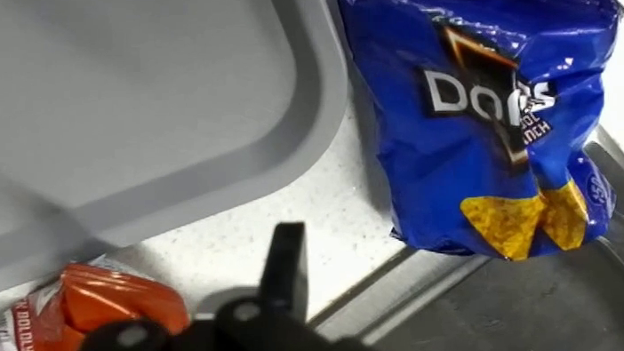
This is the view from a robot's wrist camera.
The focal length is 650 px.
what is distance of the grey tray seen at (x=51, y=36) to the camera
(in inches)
Roughly 10.3 in from the viewpoint.
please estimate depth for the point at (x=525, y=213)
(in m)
Depth: 0.263 m.
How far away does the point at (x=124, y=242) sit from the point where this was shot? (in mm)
Its depth is about 301 mm.
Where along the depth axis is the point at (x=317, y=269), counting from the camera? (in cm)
34.8 cm, roughly.
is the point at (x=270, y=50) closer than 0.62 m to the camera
yep
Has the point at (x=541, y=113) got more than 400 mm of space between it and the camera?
nope
